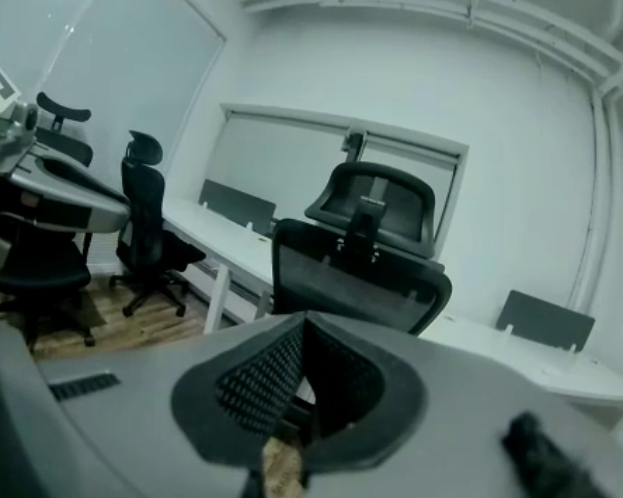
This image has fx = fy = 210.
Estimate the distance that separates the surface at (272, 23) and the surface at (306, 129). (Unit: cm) I get 149.3 cm.
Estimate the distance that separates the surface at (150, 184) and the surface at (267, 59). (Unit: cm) I get 170.9 cm.
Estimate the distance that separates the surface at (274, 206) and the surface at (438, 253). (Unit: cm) I get 118.3 cm.
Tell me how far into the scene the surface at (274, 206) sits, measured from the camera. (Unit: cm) Estimated at 154.1 cm.
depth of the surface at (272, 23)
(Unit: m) About 1.512 m from the camera.
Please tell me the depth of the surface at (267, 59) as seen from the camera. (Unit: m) Somewhere near 1.571 m.
